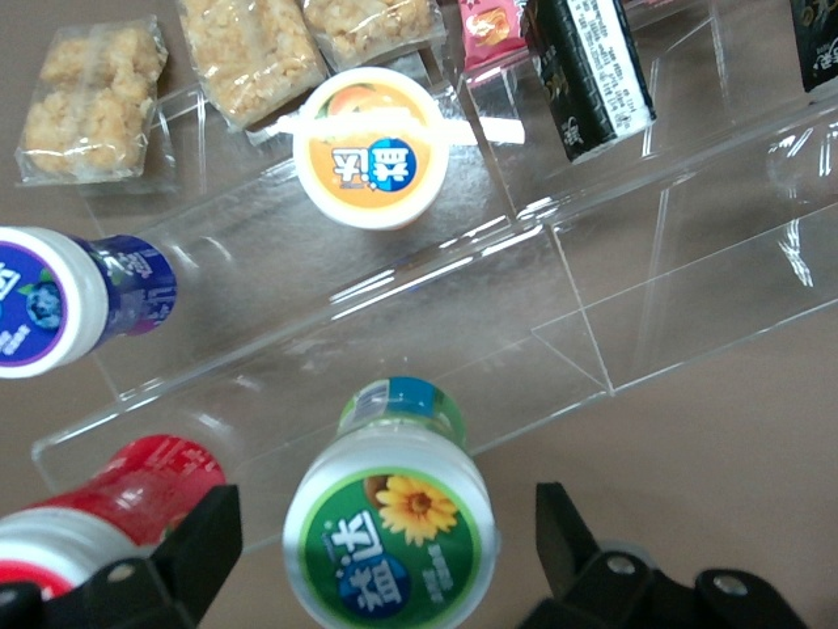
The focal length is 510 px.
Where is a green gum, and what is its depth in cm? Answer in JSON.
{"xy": [392, 530], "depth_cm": 12.3}
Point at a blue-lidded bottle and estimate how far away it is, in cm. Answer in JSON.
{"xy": [53, 302], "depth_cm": 17.8}
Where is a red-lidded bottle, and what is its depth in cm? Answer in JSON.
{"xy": [118, 505], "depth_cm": 15.0}
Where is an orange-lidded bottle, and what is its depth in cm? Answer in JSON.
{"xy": [369, 147], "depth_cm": 17.3}
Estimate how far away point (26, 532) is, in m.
0.129
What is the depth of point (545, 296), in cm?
20.6
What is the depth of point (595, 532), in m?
0.373
